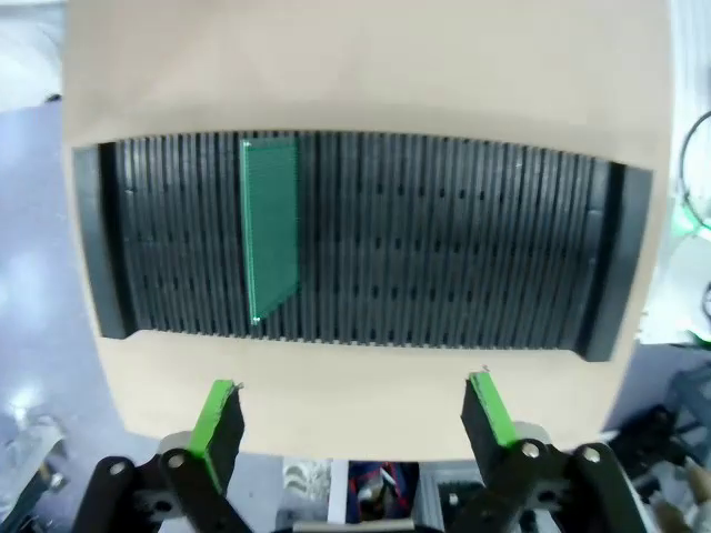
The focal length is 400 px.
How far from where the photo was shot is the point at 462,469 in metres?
1.377

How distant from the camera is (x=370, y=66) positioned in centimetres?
28.9

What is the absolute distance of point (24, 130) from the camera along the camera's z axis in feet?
3.630

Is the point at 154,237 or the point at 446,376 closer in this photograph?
the point at 154,237

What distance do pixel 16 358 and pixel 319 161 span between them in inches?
83.05

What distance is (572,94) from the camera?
288 millimetres

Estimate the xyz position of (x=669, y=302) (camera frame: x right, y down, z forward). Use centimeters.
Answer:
(47.5, 4.5, 47.7)

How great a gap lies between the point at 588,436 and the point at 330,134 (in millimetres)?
454

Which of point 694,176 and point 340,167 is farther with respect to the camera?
point 694,176

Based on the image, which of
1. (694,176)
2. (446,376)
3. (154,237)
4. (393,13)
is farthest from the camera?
(694,176)

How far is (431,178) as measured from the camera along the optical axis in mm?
295

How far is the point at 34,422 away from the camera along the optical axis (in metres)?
1.564

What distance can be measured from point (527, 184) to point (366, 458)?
32.9cm

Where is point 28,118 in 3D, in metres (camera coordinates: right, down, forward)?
(-1.252, -0.592, 1.092)

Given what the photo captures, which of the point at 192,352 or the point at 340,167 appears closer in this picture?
the point at 340,167

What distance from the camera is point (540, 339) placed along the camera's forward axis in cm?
33.9

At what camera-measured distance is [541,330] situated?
336mm

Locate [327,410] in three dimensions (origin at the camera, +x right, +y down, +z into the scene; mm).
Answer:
(-28, 141, 395)

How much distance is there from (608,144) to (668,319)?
14.69 inches

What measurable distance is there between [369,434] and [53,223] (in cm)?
147.2

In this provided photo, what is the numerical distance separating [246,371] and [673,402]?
1.966 meters

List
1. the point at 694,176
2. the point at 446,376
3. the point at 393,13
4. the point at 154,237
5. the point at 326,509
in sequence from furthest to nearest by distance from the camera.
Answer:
the point at 326,509 → the point at 694,176 → the point at 446,376 → the point at 154,237 → the point at 393,13

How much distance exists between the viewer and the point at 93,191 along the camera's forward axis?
0.279 meters
